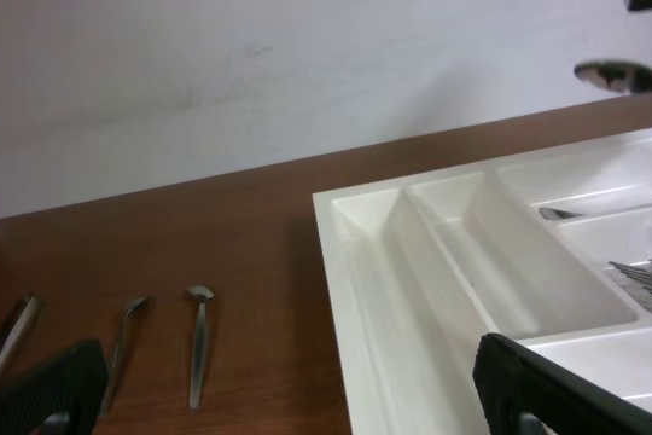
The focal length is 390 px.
Along the approach direction, how far is the slim metal utensil at (202, 294) past the fingertips? Roughly is fine.
25 centimetres

Can you see if the slim metal utensil at (202, 294) is left of the fingertips? (Y/N)
Y

